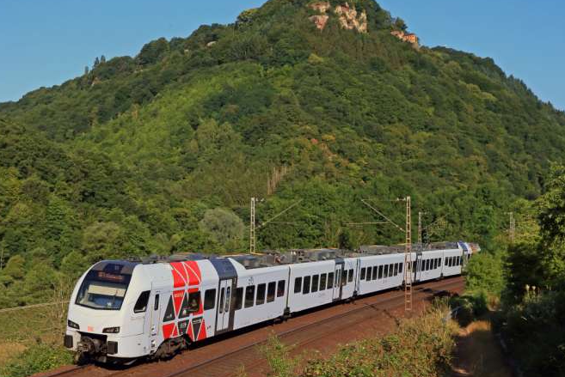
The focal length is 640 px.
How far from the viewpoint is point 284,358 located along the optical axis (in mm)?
17352

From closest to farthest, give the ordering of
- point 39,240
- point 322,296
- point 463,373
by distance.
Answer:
point 463,373 → point 322,296 → point 39,240

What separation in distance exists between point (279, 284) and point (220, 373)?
8759 millimetres

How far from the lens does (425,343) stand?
2033cm

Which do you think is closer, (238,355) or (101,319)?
(101,319)

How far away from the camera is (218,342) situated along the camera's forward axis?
75.4ft

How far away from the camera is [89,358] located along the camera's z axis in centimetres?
1850

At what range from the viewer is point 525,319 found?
843 inches

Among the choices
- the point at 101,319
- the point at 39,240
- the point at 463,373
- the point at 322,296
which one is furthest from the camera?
the point at 39,240

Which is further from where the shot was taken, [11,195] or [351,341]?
[11,195]

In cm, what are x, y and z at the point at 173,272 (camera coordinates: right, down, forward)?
(-327, 253, 1931)

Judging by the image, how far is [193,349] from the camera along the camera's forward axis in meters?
21.3

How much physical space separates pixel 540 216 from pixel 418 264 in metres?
22.5

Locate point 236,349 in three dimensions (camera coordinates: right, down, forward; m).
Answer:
(-1.58, 5.47, 21.85)

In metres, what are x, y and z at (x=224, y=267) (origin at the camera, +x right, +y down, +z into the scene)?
(-2.01, 2.73, 22.16)

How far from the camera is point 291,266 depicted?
90.6ft

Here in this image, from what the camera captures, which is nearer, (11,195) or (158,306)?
(158,306)

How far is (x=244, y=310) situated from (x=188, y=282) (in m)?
4.41

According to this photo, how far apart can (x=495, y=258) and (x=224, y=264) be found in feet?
89.5

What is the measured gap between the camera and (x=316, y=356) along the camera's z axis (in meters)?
17.2

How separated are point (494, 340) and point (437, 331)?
11.2ft

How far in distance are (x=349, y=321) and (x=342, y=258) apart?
5272 millimetres

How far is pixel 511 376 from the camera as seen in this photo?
1803 cm
